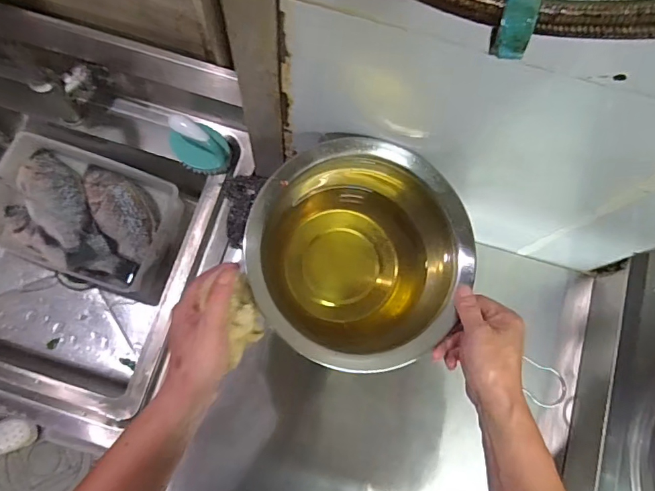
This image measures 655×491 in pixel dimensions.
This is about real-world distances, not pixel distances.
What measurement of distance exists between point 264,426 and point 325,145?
0.427 m

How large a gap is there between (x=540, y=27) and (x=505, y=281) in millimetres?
815

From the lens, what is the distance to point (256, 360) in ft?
2.339

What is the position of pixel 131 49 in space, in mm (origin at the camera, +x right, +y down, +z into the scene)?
(-311, -306, 729)

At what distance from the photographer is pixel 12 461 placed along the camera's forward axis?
1300mm

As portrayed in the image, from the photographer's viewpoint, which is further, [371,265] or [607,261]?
[607,261]

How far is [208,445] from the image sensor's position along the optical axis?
0.679 meters

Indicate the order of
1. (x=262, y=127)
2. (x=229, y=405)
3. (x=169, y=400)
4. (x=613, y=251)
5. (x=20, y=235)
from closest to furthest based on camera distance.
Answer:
(x=169, y=400), (x=262, y=127), (x=229, y=405), (x=613, y=251), (x=20, y=235)

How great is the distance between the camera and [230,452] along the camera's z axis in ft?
2.217

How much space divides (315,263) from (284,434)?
0.446 m

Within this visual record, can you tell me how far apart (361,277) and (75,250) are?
0.577 metres

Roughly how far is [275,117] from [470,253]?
11.40 inches

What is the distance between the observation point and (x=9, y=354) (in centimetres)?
90.1

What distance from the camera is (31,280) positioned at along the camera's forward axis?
0.928 meters

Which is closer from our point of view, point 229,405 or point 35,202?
point 229,405

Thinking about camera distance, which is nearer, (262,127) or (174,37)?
(262,127)

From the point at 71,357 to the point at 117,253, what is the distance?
0.226m

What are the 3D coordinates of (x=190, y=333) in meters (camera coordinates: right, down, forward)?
(-0.139, 0.089, 0.452)

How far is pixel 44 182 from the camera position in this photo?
0.889 meters

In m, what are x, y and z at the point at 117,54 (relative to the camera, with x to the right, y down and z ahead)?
(-0.335, -0.300, 0.734)

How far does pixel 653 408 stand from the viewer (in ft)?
2.345

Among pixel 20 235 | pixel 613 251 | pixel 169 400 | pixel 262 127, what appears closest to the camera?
pixel 169 400

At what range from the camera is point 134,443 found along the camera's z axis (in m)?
0.410
